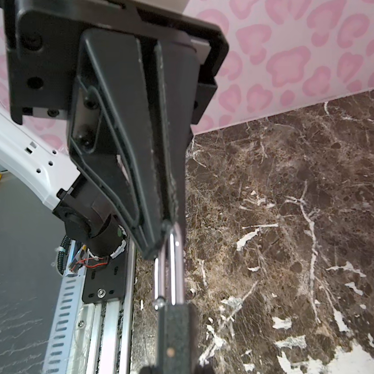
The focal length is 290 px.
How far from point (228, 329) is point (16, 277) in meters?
0.392

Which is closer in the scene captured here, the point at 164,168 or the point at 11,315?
the point at 164,168

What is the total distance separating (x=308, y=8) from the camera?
0.599 metres

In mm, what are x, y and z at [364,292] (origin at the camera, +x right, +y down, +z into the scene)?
(225, 127, 373)

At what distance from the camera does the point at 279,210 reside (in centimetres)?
48.6

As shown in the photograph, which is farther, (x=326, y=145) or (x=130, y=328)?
(x=326, y=145)

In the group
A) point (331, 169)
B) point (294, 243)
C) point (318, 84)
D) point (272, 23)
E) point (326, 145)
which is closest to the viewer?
point (294, 243)

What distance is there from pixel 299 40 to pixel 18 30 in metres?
0.639

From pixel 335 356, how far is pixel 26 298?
46.9cm

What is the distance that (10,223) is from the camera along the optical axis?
614mm

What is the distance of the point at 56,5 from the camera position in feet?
0.358

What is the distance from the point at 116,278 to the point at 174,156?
0.385 meters

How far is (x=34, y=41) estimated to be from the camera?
0.373 ft

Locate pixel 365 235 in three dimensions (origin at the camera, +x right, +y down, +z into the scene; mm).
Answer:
(252, 66, 424)

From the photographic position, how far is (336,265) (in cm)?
40.4

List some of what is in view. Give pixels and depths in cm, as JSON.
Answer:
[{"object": "held padlock", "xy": [176, 346], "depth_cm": 7.9}]

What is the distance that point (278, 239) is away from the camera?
17.73 inches

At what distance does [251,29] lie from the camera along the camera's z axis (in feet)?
2.015
